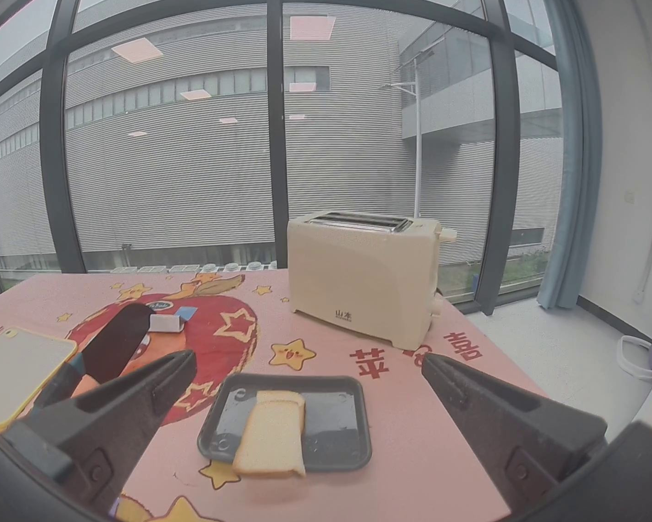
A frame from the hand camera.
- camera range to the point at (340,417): 22.9 cm
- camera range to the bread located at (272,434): 18.7 cm
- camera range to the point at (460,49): 105.5 cm
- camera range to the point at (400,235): 29.0 cm
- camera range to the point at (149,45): 82.4 cm
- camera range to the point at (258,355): 32.0 cm
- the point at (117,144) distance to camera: 101.2 cm
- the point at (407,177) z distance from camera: 131.6 cm
